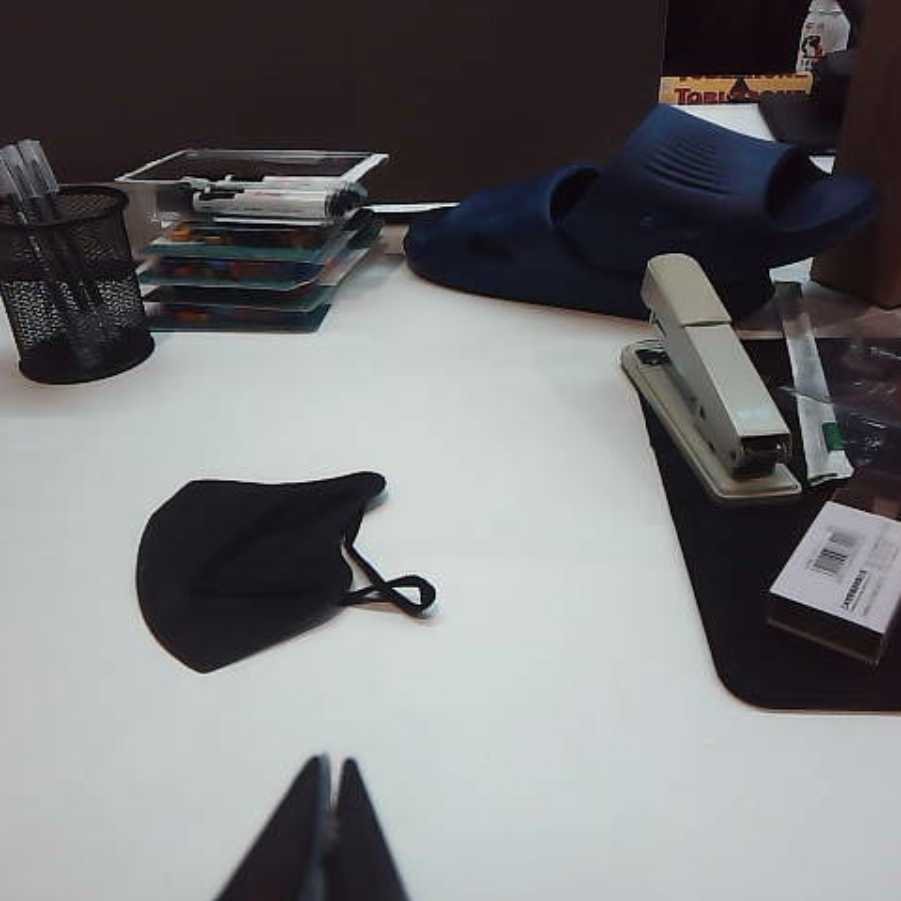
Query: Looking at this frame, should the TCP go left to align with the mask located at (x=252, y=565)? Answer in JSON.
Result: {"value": true}
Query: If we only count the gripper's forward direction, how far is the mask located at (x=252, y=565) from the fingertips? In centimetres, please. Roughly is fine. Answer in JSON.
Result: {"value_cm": 22}
